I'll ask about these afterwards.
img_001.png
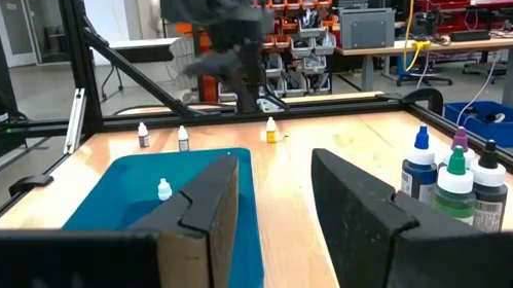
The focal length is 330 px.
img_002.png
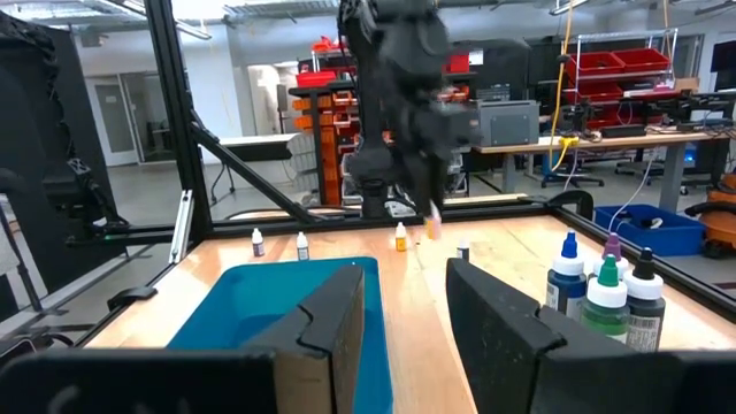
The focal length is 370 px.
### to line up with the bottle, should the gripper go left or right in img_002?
right

